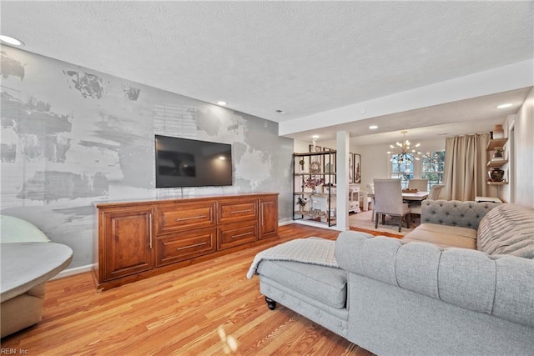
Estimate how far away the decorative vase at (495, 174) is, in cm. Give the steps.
Endpoints: (488, 174), (504, 174)
Physical size ≈ 28.3 cm
Size in pixels = 504 − 488 = 16 px
Focal length ≈ 210 px
Depth = focal length × physical size / size in pixels = 210 × 28.3 / 16 = 371.4 cm
